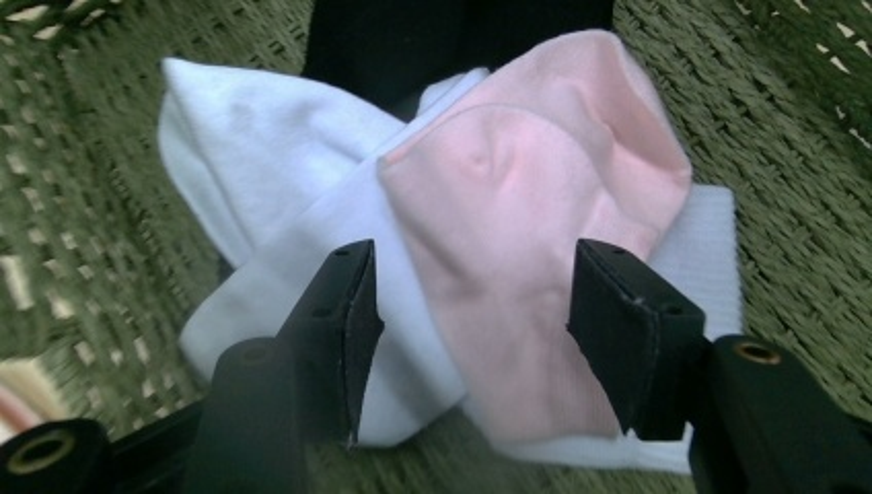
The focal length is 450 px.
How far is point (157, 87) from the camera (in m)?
0.191
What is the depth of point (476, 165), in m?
0.127
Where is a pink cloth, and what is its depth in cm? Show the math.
Pixel: (546, 165)
Edge pixels: (431, 307), (688, 188)
Span in the image = sqrt((688 - 431)^2 + (307 - 188)^2) = 283 px
Real span ≈ 9.3 cm
Distance from the camera = focal length * real span / span in the image = 450 * 9.3 / 283 = 14.8 cm
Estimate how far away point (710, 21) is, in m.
0.172
